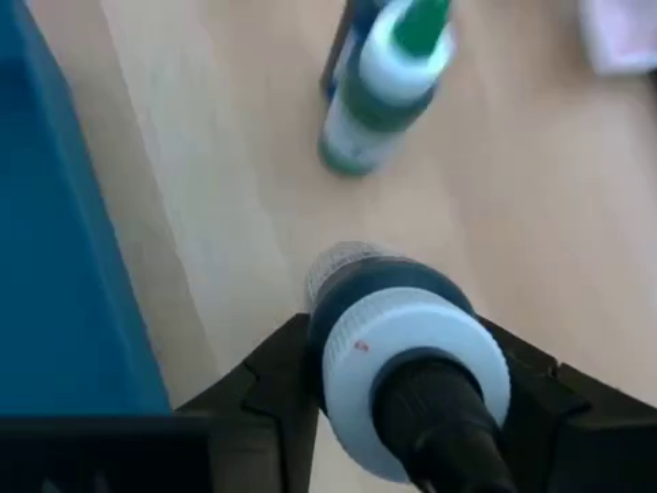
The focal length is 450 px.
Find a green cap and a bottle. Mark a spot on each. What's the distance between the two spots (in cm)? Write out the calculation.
Green cap: at (419, 26), depth ≈ 14.0 cm
Bottle: at (383, 96), depth ≈ 15.5 cm
Gap across the image ≈ 2.0 cm
Depth gap = 15.5 − 14.0 = 1.5 cm
Total distance = √(gap across the image² + depth gap²) = √(2.0² + 1.5²) = 2.5 cm
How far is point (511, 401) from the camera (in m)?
0.071
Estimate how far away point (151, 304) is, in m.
0.207
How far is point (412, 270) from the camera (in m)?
0.084
